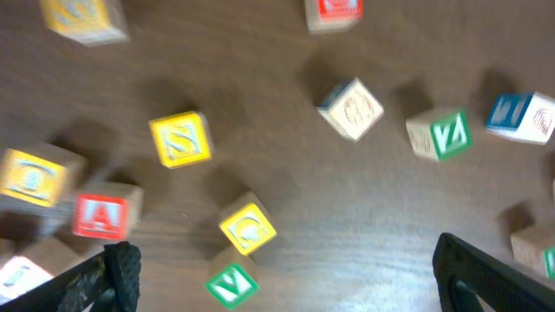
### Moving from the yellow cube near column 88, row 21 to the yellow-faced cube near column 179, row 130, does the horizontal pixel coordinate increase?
Yes.

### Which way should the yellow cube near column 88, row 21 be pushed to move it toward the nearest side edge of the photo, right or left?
Left.

